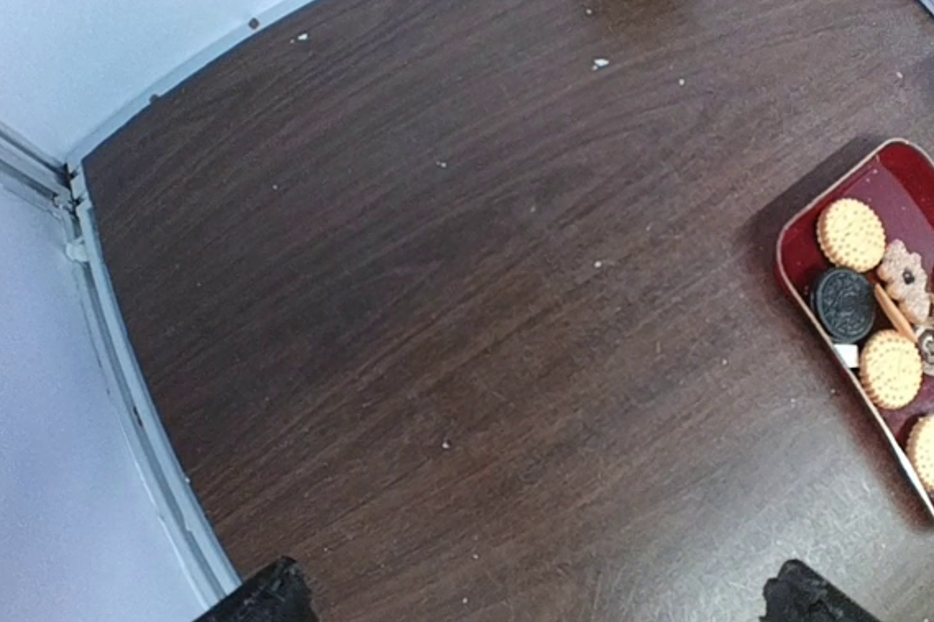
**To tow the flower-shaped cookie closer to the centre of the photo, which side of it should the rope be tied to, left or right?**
Left.

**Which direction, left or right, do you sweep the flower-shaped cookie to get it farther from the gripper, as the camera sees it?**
Right.

